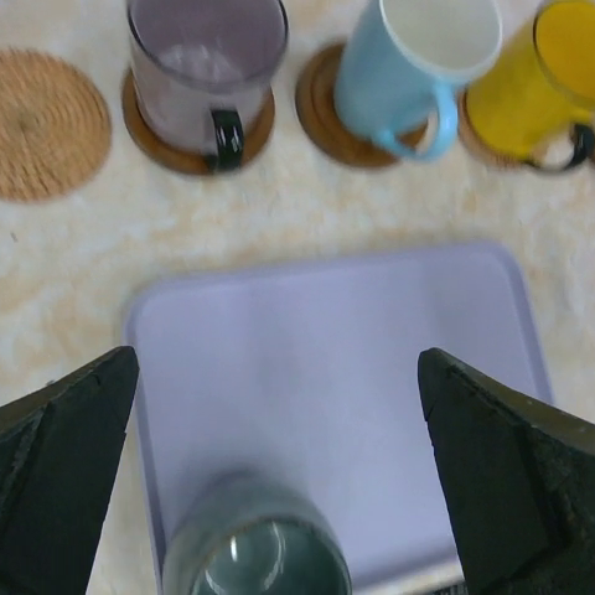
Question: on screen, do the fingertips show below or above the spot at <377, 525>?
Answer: above

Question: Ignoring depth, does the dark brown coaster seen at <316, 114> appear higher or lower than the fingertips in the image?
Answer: higher

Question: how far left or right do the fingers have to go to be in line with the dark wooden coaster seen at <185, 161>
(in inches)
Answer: 2.6 in left

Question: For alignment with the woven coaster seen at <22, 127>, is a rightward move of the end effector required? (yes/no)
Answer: no

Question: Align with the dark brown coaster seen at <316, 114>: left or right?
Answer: right

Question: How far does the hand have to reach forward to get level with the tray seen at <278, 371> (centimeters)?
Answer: approx. 9.4 cm

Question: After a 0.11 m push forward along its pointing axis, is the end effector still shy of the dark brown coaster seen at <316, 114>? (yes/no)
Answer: yes

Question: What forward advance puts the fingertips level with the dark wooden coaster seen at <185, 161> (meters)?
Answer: approx. 0.204 m

